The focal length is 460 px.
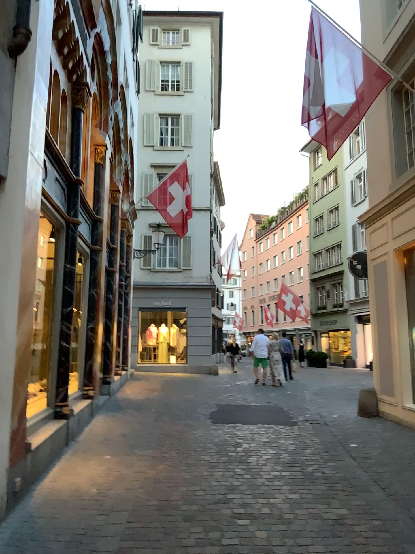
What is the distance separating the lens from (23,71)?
11.4ft

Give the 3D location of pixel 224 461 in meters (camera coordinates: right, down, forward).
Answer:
(0.19, 2.01, 4.87)

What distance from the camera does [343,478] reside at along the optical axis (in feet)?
14.4

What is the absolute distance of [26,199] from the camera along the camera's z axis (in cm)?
357

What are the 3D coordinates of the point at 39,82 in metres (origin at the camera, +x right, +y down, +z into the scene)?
(-1.46, -1.64, 4.00)

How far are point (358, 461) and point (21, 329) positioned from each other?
372 centimetres

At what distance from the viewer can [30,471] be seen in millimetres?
4371

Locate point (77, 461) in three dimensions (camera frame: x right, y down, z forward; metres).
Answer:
(-1.35, 1.99, 4.84)

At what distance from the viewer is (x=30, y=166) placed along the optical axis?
3.62 metres

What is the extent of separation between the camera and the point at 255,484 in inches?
165

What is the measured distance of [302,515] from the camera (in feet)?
11.7

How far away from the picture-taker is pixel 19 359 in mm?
3648

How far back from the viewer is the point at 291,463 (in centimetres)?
481

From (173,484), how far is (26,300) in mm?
2115
